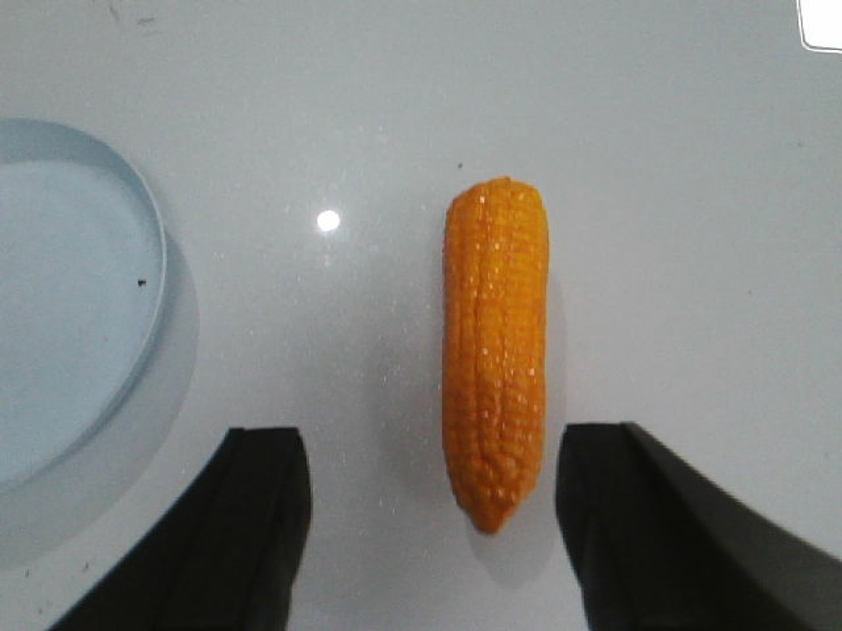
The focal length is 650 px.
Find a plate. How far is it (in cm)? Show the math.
Position in the image: (83, 246)
Edge pixels: (83, 133), (83, 442)
Apparent span = 442 - 133 = 309 px
Physical span ≈ 14.7 cm
Depth = focal length · physical span / apparent span = 650 · 14.7 / 309 = 30.9 cm
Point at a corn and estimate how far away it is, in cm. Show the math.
Position in the image: (495, 233)
Edge pixels: (493, 533), (496, 179)
Apparent span = √((496 - 493)² + (533 - 179)²) = 354 px
Physical span ≈ 13.7 cm
Depth = focal length · physical span / apparent span = 650 · 13.7 / 354 = 25.2 cm
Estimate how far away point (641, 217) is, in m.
0.304
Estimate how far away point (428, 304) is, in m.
0.291
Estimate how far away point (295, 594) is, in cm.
24.6
